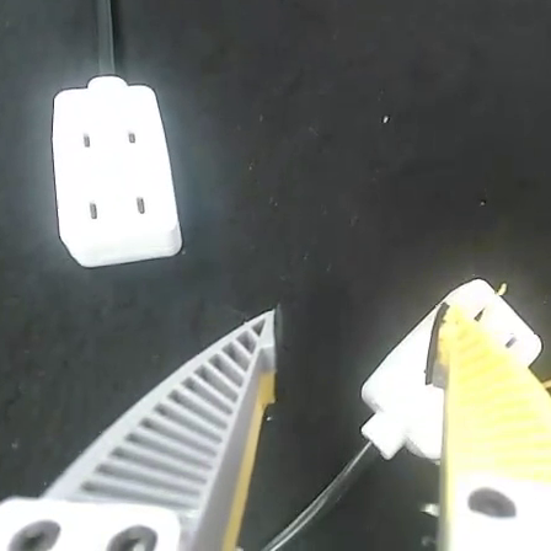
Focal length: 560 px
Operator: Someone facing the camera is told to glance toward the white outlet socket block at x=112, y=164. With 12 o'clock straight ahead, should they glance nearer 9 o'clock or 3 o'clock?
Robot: 3 o'clock
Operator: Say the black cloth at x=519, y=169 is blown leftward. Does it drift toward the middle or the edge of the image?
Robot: the middle
